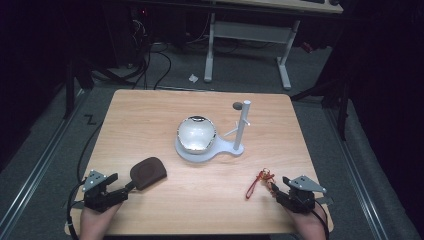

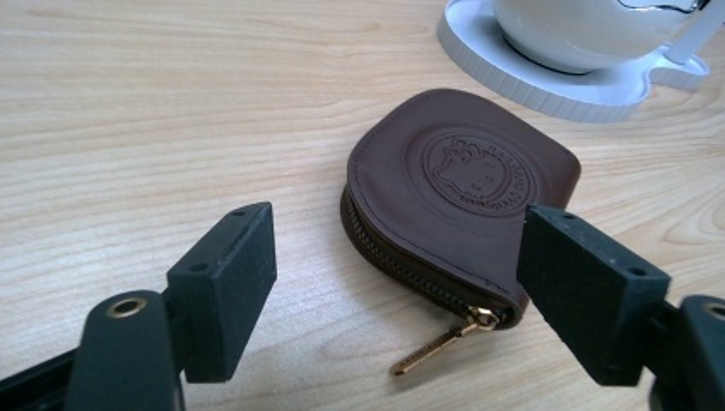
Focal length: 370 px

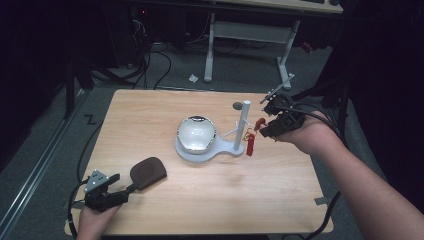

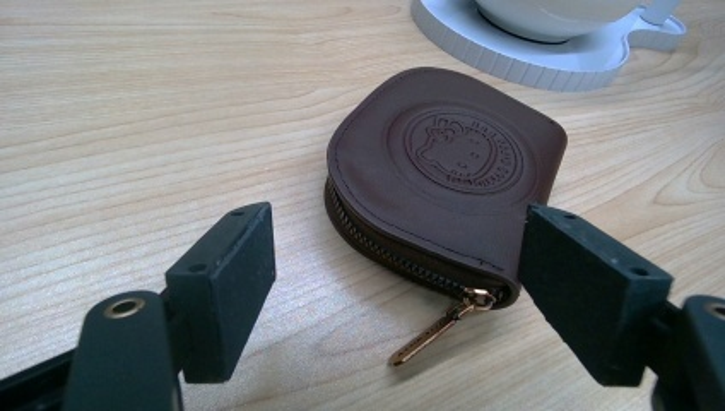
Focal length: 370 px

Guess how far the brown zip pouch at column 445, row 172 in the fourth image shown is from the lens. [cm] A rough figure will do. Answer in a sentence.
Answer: Seen from the camera, the brown zip pouch at column 445, row 172 in the fourth image shown lies at a depth of 14 cm.
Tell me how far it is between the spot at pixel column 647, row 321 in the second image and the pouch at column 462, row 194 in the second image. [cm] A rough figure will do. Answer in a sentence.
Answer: distance from the spot at pixel column 647, row 321 in the second image to the pouch at column 462, row 194 in the second image is roughly 8 cm
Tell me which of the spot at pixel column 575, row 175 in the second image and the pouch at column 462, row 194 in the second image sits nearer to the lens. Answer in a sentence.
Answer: Looking at the spot at pixel column 575, row 175 in the second image and the pouch at column 462, row 194 in the second image, what sits nearer the lens is the pouch at column 462, row 194 in the second image.
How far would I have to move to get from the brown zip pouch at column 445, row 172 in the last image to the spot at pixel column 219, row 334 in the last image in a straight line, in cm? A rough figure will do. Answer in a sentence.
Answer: The brown zip pouch at column 445, row 172 in the last image and the spot at pixel column 219, row 334 in the last image are 10 cm apart.
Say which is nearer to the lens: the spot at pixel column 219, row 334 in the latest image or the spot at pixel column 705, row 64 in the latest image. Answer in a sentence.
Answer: Between the spot at pixel column 705, row 64 in the latest image and the spot at pixel column 219, row 334 in the latest image, the nearer to the camera turns out to be the spot at pixel column 219, row 334 in the latest image.
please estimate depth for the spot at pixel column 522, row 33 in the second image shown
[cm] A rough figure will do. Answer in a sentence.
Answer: The camera is separated from the spot at pixel column 522, row 33 in the second image shown by 25 cm.
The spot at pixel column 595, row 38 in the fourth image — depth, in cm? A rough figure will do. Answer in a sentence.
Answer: The spot at pixel column 595, row 38 in the fourth image sits 28 cm from the camera.
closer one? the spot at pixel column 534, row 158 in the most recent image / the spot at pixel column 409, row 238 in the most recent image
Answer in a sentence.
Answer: Checking the spot at pixel column 534, row 158 in the most recent image against the spot at pixel column 409, row 238 in the most recent image, the one with less depth is the spot at pixel column 409, row 238 in the most recent image.
